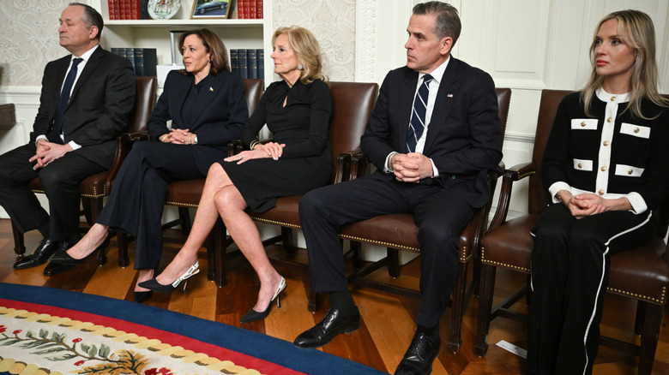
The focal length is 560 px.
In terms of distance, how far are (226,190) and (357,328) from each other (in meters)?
0.85

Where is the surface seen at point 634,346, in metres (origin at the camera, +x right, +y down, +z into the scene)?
(1.06, 0.56, 2.00)

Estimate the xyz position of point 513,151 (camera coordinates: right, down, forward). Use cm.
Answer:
(94, -19, 297)

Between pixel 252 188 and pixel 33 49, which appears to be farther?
pixel 33 49

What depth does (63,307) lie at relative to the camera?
2.60 metres

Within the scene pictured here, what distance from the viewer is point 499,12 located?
294 centimetres

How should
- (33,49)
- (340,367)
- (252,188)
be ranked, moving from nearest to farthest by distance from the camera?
(340,367) → (252,188) → (33,49)

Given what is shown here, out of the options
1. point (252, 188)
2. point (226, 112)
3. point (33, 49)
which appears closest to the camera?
point (252, 188)

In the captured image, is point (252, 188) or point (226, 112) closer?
point (252, 188)

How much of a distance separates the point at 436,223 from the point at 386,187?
0.39 meters

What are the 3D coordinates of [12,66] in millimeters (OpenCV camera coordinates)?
(-2217, -835, 3879)

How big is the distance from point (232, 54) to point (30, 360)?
7.05 ft

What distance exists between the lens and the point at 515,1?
2.88 meters

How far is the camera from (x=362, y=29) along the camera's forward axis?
10.1 feet

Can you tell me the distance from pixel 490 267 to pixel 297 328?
2.82 ft

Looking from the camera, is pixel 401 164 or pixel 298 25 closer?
pixel 401 164

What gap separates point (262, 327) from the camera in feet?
7.98

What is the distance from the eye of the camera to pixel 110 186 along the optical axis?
3.03 m

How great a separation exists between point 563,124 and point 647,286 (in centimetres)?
78

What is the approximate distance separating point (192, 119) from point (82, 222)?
4.41 feet

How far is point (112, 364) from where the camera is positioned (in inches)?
82.7

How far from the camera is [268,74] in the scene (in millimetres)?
3402

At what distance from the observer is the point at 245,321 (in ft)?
8.09
